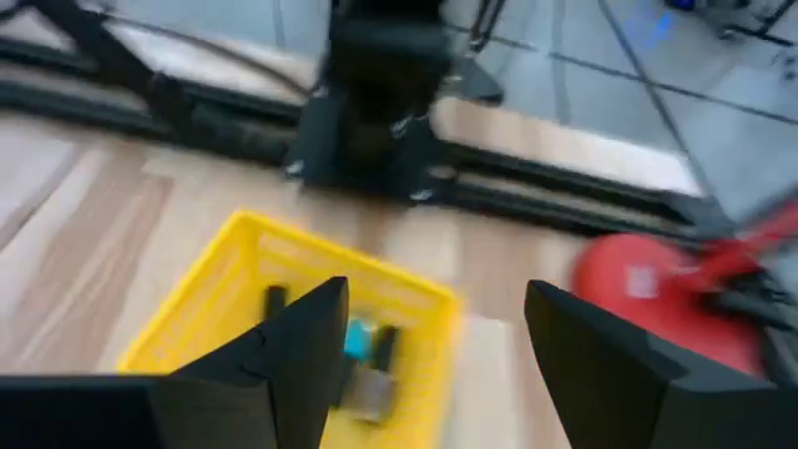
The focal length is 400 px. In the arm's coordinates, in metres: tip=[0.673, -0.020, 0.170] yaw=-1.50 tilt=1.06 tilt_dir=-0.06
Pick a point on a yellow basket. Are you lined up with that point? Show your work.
Yellow basket: at (262, 255)
Spot straight below the gripper: (352, 433)
Gap right in the image ≈ -0.070 m
Gap up in the image ≈ 0.097 m
Image right, in the arm's axes = (cos(yaw), sin(yaw)) = (cos(-1.50), sin(-1.50)) = (0.071, -0.997)
Image up, in the arm's axes = (-sin(yaw), cos(yaw)) = (0.997, 0.071)
Move = gap right · image right + gap up · image up = -0.070 · (0.071, -0.997) + 0.097 · (0.997, 0.071) = (0.092, 0.077) m
Target = tip + move = (0.673, -0.020) + (0.092, 0.077) = (0.765, 0.057) m
Length of the move = √(0.092² + 0.077²) = 0.120 m
Lined up (within 0.02 m)? 0.120 ≥ 0.02, so no
